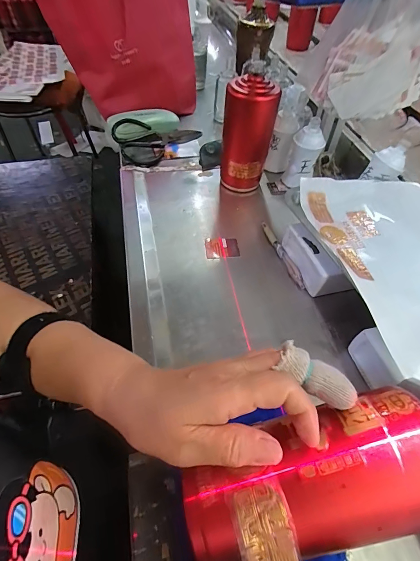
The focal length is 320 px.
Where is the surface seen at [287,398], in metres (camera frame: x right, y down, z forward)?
(0.047, 0.072, 0.193)

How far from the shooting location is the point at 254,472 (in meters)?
0.200

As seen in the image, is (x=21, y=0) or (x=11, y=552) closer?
(x=11, y=552)

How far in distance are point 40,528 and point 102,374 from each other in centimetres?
11.4

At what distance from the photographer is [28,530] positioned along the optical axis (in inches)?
8.39

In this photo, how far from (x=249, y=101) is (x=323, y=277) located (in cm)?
28.5

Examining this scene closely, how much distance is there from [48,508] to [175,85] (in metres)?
0.820

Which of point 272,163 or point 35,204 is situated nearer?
point 272,163

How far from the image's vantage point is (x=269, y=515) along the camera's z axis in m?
0.186

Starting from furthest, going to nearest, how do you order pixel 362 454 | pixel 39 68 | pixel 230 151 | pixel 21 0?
pixel 21 0 → pixel 39 68 → pixel 230 151 → pixel 362 454

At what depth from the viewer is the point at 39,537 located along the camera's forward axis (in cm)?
22.1

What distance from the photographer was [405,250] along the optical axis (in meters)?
0.430

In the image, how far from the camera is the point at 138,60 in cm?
65.2

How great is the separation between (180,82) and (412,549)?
88.3 centimetres

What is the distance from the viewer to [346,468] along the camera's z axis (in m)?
0.190

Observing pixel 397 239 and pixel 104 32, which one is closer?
pixel 397 239

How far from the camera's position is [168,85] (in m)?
0.747

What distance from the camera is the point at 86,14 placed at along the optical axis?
55.6 cm

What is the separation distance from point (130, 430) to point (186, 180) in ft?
1.621

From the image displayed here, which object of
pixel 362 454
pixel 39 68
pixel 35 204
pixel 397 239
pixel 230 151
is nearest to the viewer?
pixel 362 454

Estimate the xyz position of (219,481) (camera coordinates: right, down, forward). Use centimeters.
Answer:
(0.6, 12.7, 20.1)

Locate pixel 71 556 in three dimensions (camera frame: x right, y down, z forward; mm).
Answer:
(-109, 217, 251)

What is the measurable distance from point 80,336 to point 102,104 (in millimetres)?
661
